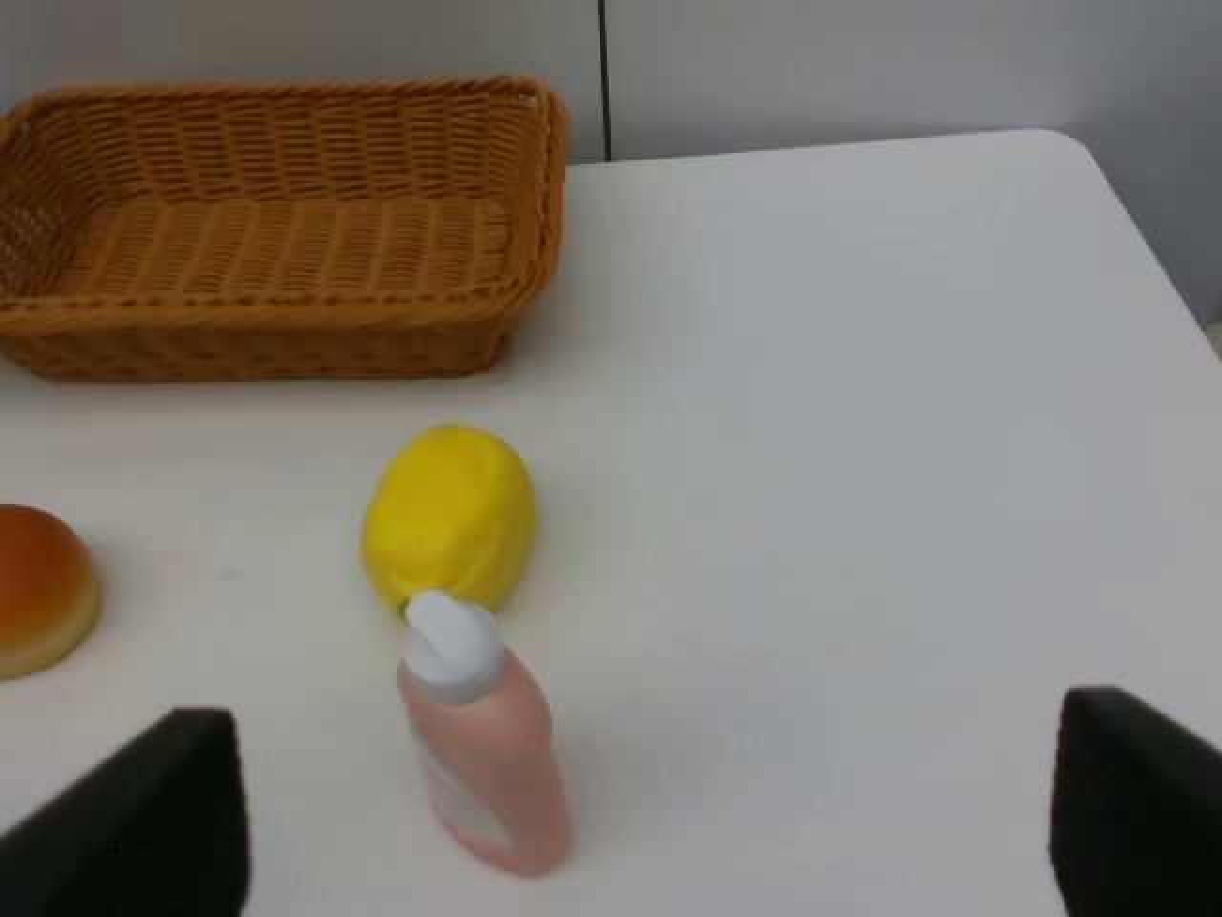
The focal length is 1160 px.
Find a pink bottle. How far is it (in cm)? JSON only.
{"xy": [478, 707], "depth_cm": 33.0}
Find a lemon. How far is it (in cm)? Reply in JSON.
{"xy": [451, 507], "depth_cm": 44.0}
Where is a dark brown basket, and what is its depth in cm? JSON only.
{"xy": [350, 230], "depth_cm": 64.6}
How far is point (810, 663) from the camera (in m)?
0.452
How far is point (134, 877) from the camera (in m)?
0.094
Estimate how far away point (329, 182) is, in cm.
65.9
